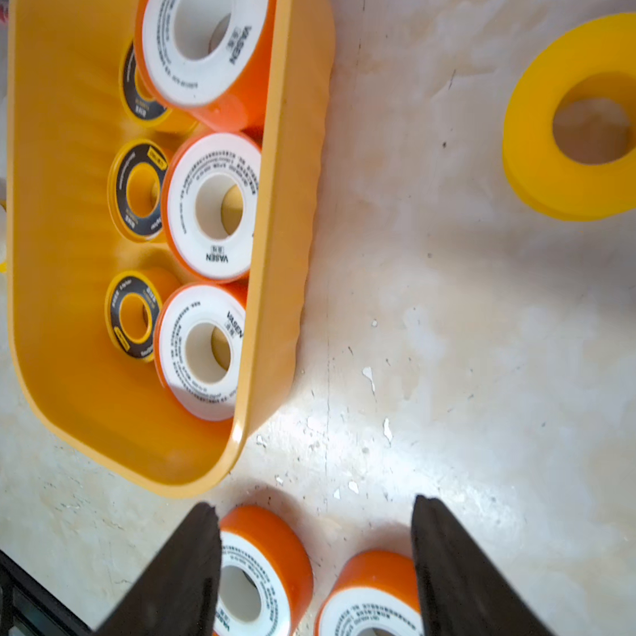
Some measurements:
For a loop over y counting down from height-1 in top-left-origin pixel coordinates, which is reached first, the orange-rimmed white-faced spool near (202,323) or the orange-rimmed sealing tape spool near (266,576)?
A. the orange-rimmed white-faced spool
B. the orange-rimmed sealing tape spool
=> B
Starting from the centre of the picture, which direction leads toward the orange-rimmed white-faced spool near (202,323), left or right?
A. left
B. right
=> A
